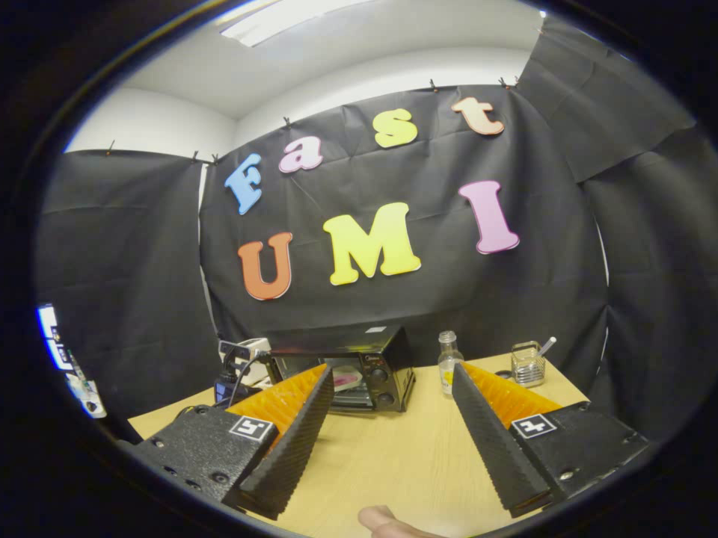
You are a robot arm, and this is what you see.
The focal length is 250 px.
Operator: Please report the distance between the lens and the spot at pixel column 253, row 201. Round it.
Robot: 109 cm
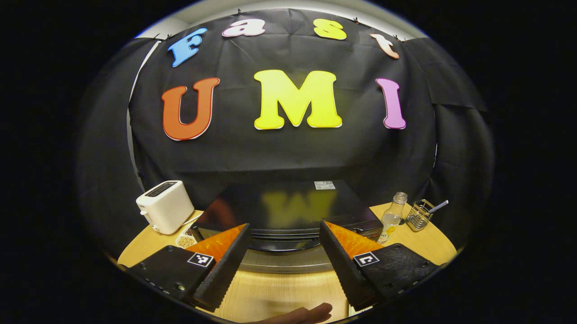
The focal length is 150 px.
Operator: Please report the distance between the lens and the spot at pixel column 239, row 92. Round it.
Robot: 45 cm
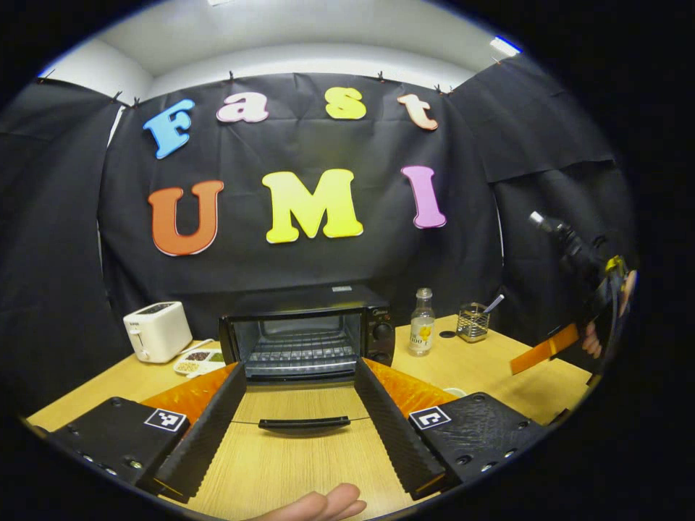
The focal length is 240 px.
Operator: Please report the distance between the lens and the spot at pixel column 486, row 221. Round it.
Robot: 85 cm
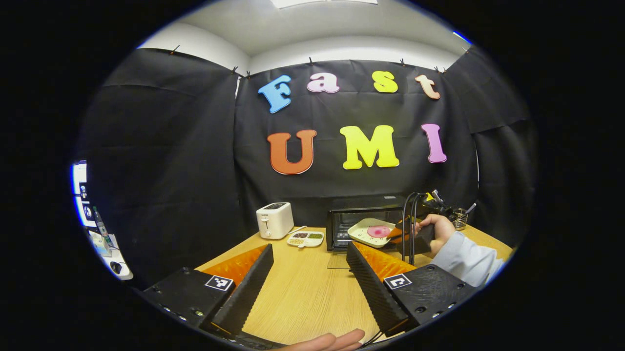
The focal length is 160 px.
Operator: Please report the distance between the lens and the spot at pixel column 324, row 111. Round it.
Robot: 86 cm
